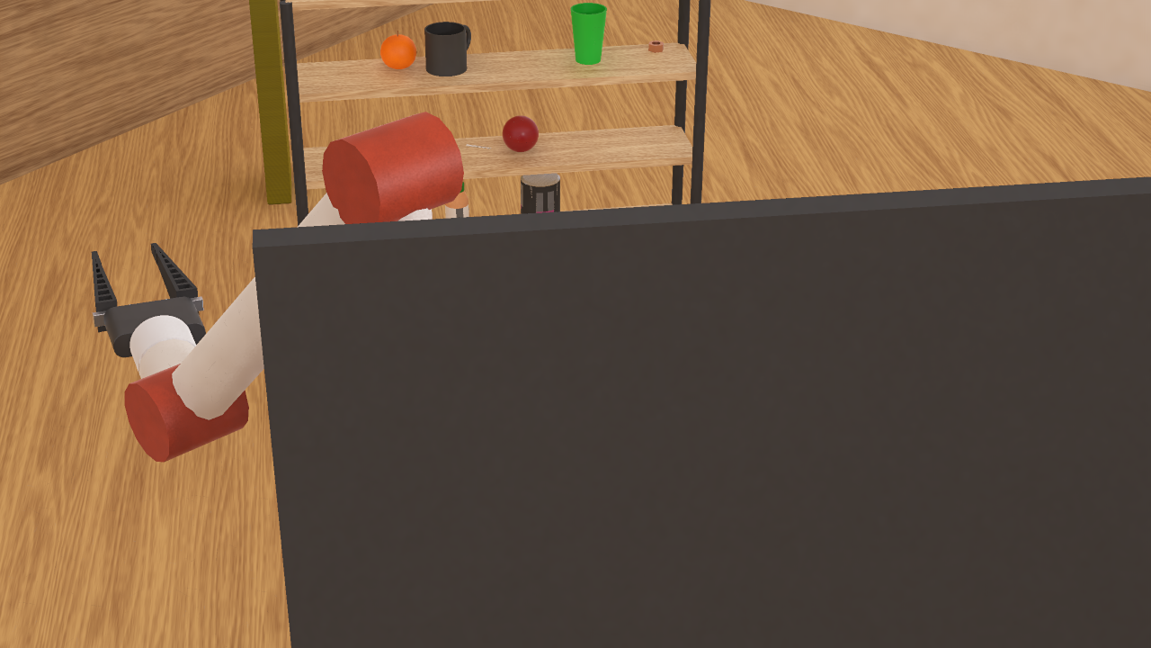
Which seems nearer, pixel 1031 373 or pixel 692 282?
pixel 692 282

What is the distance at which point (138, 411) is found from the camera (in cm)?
150.0

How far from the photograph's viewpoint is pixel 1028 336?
0.942 m

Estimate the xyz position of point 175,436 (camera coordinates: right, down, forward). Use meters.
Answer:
(-0.345, 0.097, 1.476)

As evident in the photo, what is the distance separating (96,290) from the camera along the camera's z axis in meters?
1.656

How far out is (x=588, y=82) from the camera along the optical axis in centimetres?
303.3

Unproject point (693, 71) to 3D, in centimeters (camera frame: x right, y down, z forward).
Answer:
(21.1, -45.1, 305.9)

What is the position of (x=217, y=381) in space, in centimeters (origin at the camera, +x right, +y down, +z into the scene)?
(-30.5, 4.9, 145.6)

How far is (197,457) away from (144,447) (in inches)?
67.06

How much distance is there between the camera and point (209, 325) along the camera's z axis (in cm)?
361.8

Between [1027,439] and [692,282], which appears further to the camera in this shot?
[1027,439]

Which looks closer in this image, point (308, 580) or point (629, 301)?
point (629, 301)

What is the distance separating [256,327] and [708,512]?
56.7 centimetres

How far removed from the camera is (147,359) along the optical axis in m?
1.549

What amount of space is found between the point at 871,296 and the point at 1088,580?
259 millimetres

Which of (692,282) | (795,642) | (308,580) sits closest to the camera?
(692,282)

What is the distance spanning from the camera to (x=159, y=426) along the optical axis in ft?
4.845

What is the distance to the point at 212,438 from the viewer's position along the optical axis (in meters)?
1.517

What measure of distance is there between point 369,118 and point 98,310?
3.015 m

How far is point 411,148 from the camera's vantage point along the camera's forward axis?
51.23 inches

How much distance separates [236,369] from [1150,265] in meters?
0.793

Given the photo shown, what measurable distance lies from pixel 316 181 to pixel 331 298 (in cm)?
221.0

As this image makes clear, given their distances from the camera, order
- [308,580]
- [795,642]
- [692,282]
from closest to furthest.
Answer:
1. [692,282]
2. [308,580]
3. [795,642]
